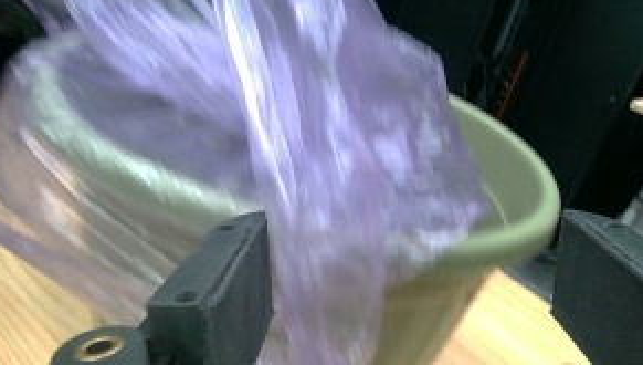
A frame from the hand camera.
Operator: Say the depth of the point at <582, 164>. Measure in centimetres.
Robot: Its depth is about 155.6 centimetres.
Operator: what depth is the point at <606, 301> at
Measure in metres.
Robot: Approximately 0.076 metres.
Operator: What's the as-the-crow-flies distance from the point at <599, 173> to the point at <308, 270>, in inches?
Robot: About 70.6 inches apart.
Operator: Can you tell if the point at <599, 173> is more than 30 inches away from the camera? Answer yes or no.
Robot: yes
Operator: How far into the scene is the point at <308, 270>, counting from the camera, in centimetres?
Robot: Depth: 12.3 centimetres.
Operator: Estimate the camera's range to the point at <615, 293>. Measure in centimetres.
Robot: I'd say 7.4 centimetres.
